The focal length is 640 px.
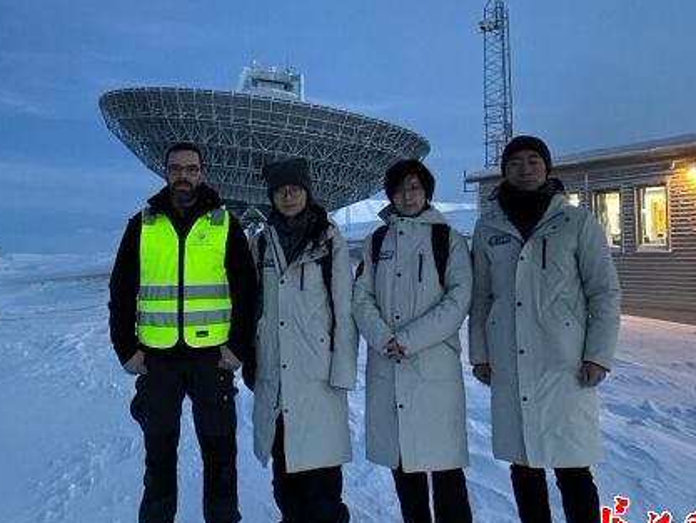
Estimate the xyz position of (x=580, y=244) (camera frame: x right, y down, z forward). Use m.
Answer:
(1.04, -0.08, 3.01)

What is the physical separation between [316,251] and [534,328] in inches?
42.1

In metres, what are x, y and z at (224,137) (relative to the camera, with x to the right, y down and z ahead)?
(-3.93, -3.93, 19.99)

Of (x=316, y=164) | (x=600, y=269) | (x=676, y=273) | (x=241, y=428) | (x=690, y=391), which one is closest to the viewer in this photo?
(x=600, y=269)

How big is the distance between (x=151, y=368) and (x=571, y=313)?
2.01 m

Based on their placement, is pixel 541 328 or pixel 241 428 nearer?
pixel 541 328

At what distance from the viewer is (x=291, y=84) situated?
115 feet

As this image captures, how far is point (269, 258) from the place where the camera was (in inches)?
129

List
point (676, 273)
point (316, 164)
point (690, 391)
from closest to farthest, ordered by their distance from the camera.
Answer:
point (690, 391), point (676, 273), point (316, 164)

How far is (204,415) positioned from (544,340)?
1.65m

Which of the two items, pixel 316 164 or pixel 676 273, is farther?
pixel 316 164

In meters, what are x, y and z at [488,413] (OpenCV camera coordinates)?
(1.19, 1.30, 5.76)

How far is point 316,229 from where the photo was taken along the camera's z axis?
3.23m

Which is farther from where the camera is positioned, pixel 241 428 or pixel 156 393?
pixel 241 428

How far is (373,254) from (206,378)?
1.04m

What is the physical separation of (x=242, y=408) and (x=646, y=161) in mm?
11732

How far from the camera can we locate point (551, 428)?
9.78 feet

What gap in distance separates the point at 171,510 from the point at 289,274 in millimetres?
1304

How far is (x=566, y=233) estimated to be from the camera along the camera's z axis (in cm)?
301

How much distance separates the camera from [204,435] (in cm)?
321

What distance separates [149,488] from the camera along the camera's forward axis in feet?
10.4

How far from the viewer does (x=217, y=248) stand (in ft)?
10.6

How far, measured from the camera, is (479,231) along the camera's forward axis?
329 centimetres
